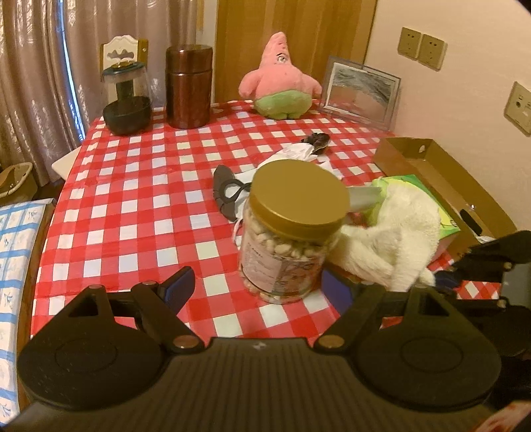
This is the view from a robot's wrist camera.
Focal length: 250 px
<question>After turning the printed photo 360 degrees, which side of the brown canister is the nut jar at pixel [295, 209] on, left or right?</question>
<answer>right</answer>
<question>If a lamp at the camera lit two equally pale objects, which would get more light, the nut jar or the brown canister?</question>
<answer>the nut jar</answer>
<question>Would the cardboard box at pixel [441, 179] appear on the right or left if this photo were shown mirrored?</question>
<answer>left</answer>
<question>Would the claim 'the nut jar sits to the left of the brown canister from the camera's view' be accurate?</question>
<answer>no</answer>
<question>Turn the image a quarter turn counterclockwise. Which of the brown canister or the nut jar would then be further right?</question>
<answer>the nut jar</answer>
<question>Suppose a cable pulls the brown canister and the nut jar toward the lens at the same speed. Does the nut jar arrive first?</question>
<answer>yes</answer>
